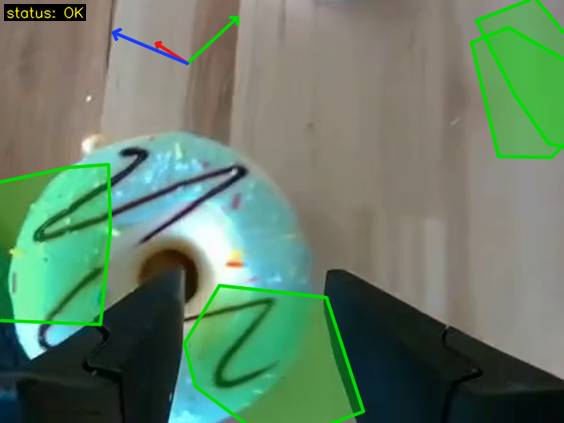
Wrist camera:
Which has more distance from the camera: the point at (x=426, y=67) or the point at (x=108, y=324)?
the point at (x=426, y=67)

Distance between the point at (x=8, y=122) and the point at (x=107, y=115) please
around 1.2 in

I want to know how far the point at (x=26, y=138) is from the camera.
around 5.2 in

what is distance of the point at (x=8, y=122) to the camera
around 5.2 in

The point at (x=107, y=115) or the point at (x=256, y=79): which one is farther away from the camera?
the point at (x=256, y=79)

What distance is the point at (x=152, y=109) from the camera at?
around 5.9 in

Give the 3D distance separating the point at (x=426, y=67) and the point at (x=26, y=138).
around 6.3 in

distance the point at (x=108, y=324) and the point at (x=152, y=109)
around 3.8 in

